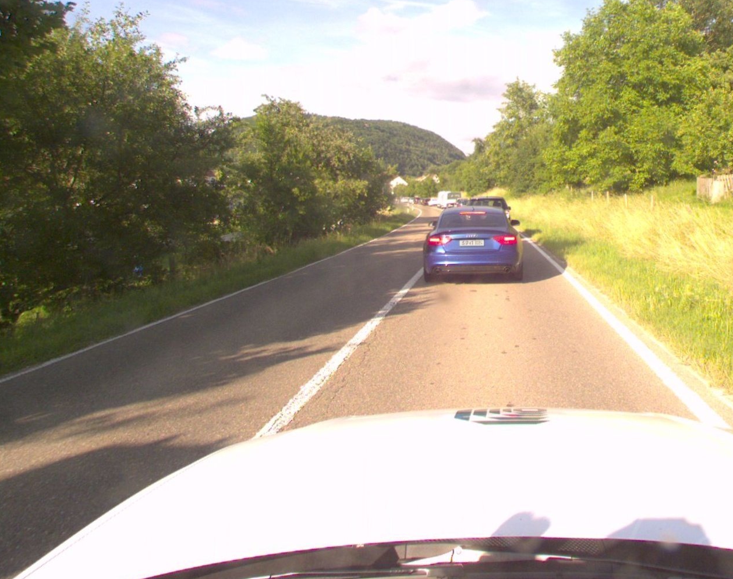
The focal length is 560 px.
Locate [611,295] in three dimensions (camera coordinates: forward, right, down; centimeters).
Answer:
(788, 361, 15)

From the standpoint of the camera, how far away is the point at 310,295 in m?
9.49

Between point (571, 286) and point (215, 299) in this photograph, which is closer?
point (571, 286)

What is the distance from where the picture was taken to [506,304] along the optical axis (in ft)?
26.2

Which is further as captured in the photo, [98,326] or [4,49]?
[98,326]

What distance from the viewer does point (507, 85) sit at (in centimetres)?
5932

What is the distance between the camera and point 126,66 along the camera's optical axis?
12233 mm

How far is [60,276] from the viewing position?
12186 millimetres

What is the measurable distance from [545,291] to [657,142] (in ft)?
70.9

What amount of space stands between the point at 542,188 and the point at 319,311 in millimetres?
49305

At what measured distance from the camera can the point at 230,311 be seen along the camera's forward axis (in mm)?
8761

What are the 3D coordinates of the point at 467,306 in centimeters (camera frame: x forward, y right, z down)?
(791, 144, 25)

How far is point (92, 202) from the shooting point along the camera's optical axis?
11.7 meters

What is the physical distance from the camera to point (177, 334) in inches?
292

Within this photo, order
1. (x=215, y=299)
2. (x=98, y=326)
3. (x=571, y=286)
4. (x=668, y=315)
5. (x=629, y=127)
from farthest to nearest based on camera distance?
(x=629, y=127)
(x=215, y=299)
(x=571, y=286)
(x=98, y=326)
(x=668, y=315)

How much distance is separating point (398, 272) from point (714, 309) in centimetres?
674

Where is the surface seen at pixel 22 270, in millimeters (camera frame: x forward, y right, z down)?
(9947, -4987, -389)

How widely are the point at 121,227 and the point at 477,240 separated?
27.0 feet

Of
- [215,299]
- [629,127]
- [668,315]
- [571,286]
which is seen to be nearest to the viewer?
[668,315]

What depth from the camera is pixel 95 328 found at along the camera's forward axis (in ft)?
25.0

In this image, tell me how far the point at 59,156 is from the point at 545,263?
385 inches

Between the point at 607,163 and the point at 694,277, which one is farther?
the point at 607,163

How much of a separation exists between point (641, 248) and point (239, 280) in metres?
8.19
